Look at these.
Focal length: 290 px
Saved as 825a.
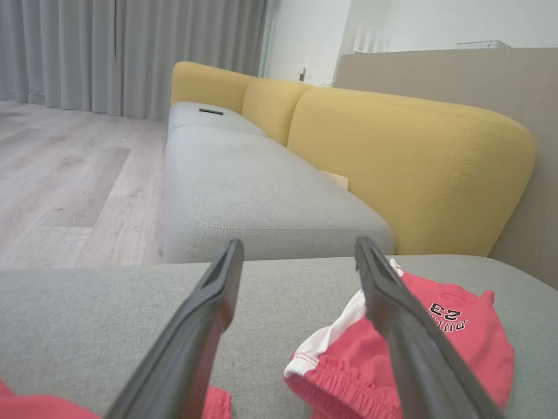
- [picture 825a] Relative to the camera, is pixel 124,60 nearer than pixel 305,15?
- No.
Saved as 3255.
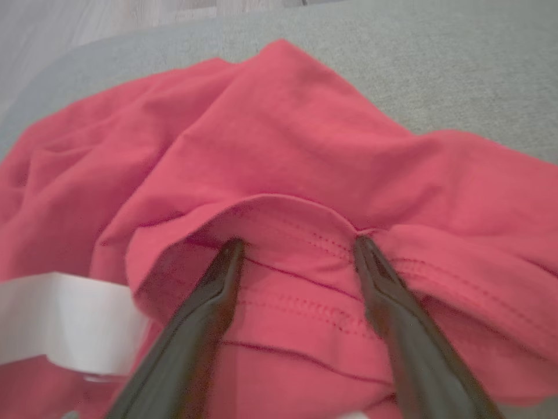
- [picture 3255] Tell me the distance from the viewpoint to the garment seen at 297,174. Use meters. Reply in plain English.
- Approximately 0.094 meters.
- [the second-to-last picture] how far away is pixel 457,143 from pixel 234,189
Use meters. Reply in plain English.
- I'd say 0.560 meters.
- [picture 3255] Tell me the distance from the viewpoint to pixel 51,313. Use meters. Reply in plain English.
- The depth is 0.087 meters.
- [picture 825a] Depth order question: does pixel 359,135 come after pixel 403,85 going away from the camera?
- No.
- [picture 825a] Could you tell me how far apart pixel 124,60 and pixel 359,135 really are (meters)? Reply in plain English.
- About 3.082 meters, straight-line.
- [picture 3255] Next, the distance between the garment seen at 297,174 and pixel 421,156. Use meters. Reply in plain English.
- About 0.043 meters apart.
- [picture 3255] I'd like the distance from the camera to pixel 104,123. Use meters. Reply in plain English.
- Looks like 0.128 meters.
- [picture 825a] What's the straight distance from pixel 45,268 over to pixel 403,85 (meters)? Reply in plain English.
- My estimate is 1.504 meters.
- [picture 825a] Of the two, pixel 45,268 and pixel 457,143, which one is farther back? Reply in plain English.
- It's pixel 45,268.
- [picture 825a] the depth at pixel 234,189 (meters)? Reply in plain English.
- 0.705 meters from the camera.
